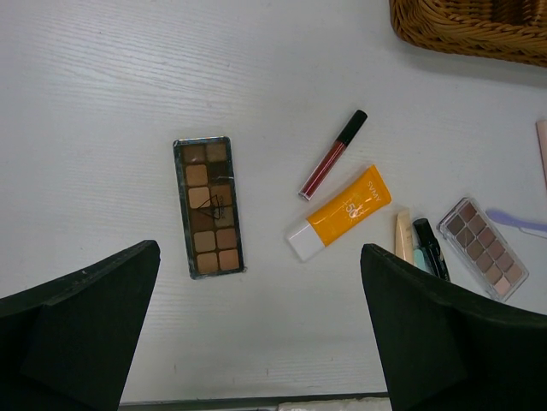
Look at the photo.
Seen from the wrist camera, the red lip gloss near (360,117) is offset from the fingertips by 93 millimetres right.
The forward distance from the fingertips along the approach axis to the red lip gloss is 198 millimetres.
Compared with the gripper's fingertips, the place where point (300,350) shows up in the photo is lower.
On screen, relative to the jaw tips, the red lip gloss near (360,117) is higher.
